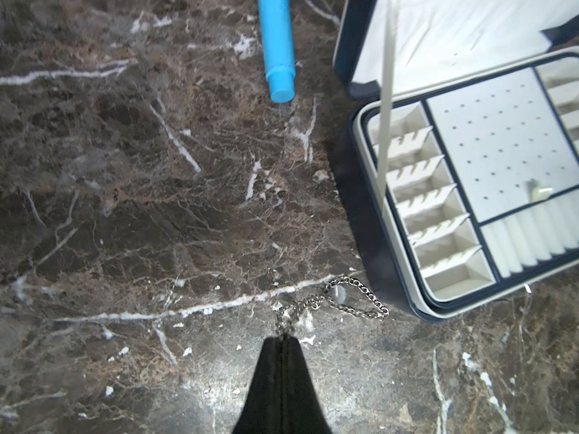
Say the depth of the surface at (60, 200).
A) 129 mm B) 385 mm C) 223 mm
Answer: C)
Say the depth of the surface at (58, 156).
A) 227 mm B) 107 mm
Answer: A)
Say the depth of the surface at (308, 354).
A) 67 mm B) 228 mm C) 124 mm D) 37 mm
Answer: B)
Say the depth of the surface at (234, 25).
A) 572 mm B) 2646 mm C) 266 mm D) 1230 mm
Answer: C)
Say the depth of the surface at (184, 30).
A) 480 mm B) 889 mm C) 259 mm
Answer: C)
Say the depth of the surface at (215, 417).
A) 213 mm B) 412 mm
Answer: A)
